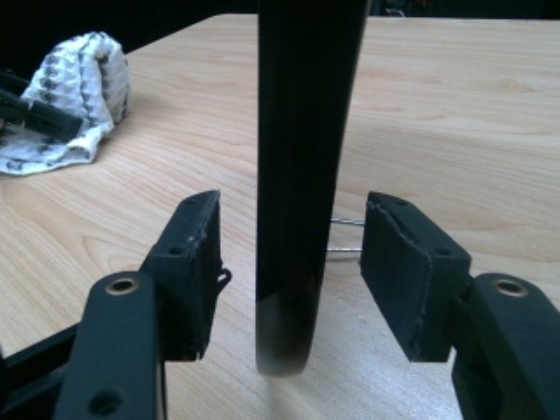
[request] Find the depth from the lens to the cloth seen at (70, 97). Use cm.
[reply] 31.4
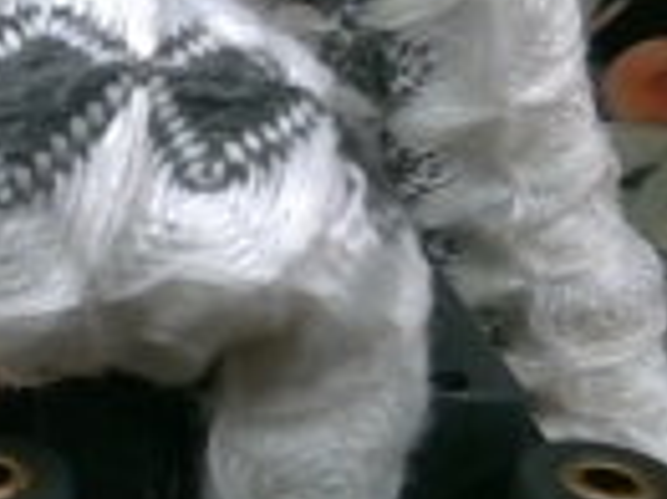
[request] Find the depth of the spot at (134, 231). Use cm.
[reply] 5.9
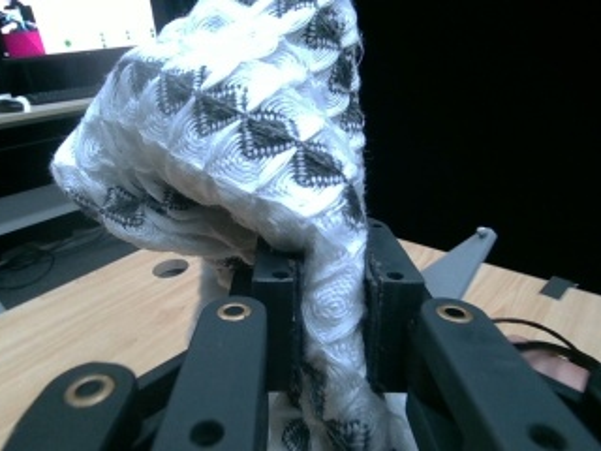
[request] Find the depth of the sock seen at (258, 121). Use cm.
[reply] 8.0
